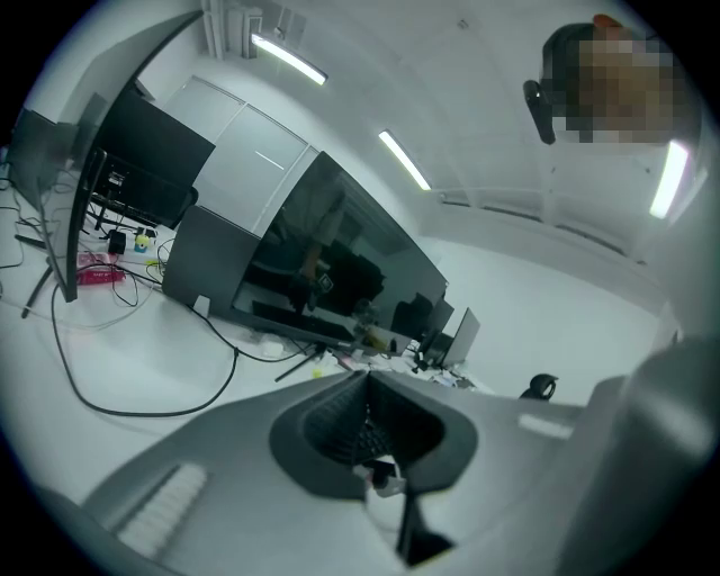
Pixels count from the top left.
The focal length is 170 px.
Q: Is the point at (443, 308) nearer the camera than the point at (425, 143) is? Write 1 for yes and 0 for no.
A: 1
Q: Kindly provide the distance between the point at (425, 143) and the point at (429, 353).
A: Around 334.1 cm
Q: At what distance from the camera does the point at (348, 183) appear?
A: Around 32.0 cm
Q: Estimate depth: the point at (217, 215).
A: Around 31.0 cm
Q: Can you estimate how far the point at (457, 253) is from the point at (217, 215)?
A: Around 354.0 cm
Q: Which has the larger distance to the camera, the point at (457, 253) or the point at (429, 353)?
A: The point at (457, 253)
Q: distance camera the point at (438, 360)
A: Around 115.2 cm
